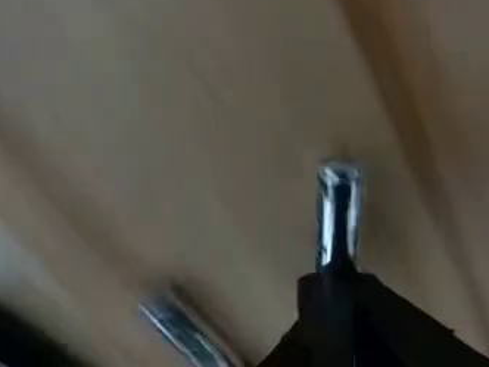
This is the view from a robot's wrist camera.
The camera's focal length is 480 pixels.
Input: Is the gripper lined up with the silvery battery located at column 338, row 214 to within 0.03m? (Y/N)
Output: Y
